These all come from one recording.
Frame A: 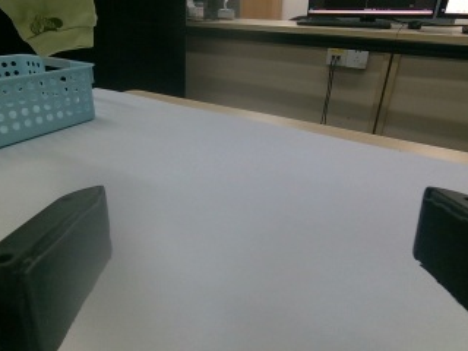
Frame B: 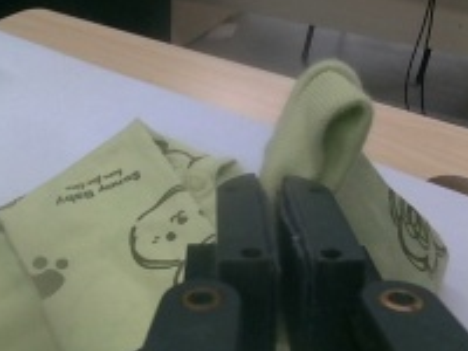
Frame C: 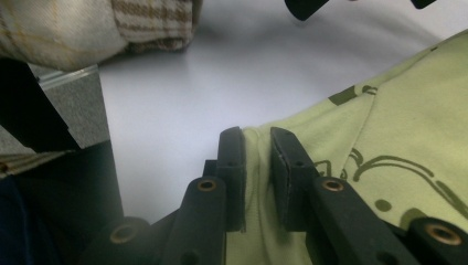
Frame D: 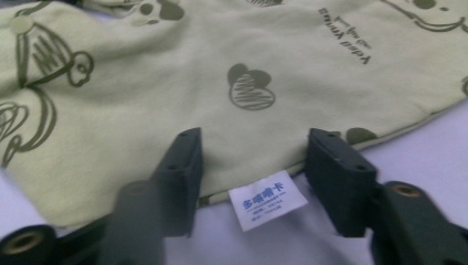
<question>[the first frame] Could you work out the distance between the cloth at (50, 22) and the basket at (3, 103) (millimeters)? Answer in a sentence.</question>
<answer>The cloth at (50, 22) and the basket at (3, 103) are 145 mm apart.</answer>
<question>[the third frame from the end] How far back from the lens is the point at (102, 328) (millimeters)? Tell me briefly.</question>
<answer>The depth at the point at (102, 328) is 222 mm.</answer>
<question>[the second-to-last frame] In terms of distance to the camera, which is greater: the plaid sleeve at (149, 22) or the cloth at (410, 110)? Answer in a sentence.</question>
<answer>From the camera's viewpoint, the farther of the plaid sleeve at (149, 22) and the cloth at (410, 110) is the plaid sleeve.</answer>
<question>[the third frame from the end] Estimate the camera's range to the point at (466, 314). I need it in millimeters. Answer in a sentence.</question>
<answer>From where the picture was taken, the point at (466, 314) is about 230 mm away.</answer>
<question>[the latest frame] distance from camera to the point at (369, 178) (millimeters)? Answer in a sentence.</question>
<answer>The distance from the camera to the point at (369, 178) is 66 mm.</answer>
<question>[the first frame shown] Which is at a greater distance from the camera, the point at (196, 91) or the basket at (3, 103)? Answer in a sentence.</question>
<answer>Between the point at (196, 91) and the basket at (3, 103), the greater distance from the camera belongs to the point at (196, 91).</answer>
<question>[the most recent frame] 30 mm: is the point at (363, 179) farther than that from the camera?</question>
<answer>yes</answer>
